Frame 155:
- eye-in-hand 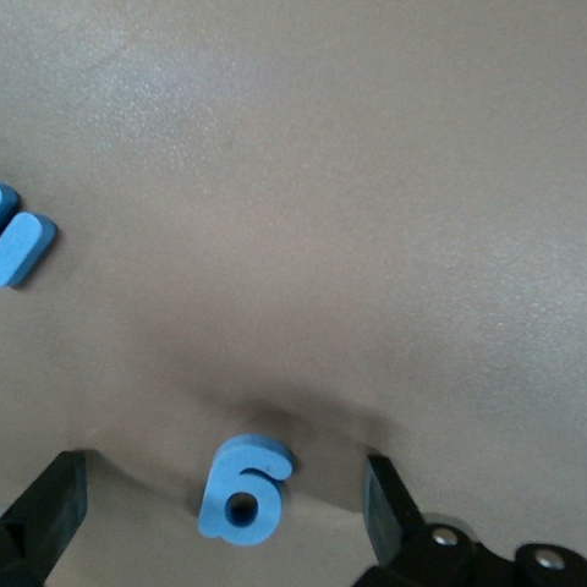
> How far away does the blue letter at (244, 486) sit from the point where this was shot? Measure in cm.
Estimated at 14.0 cm.
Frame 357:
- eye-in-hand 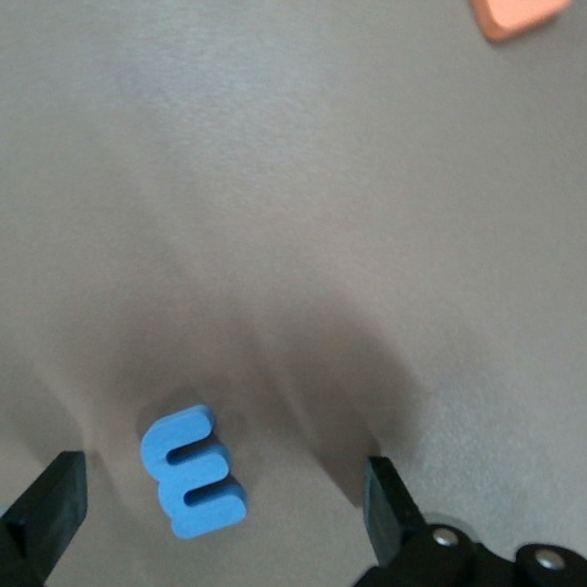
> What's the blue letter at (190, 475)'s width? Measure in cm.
Something like 2.4 cm.
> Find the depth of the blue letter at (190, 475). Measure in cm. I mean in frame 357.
Approximately 14.3 cm.
